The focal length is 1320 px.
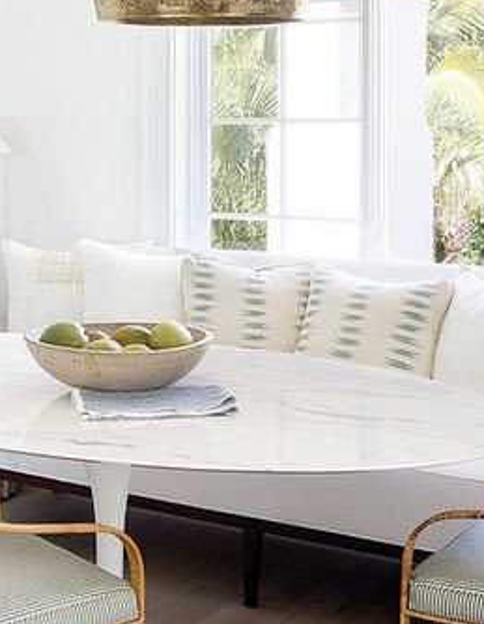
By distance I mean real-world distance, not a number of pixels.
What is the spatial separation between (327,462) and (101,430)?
0.44 meters

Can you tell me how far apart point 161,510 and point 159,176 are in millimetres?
1312

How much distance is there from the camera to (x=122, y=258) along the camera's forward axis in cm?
432

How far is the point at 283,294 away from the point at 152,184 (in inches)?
33.6

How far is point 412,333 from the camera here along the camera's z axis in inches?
148

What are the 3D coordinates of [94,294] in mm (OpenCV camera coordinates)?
(-485, -58, 4310)

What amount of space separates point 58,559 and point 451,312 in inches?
66.7

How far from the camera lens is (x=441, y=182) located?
9505 millimetres

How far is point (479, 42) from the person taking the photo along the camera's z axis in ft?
30.9

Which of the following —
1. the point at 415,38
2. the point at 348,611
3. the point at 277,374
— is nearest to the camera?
the point at 277,374

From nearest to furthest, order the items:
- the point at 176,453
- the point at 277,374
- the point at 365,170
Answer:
the point at 176,453 < the point at 277,374 < the point at 365,170

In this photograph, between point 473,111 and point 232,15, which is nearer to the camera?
point 232,15

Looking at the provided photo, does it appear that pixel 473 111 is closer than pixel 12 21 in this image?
No

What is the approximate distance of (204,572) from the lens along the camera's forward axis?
378 centimetres

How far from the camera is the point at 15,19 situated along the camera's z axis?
4.85 metres

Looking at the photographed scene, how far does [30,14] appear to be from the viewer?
190 inches

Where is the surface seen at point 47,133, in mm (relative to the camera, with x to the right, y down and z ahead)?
(-721, -662, 4838)

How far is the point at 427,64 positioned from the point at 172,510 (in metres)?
6.32

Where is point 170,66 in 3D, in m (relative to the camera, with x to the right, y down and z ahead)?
(-0.25, -0.86, 4.56)

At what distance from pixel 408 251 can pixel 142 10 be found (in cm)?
472

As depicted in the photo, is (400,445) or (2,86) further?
(2,86)

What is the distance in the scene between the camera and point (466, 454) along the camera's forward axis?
2289mm

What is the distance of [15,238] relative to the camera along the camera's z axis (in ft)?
16.3
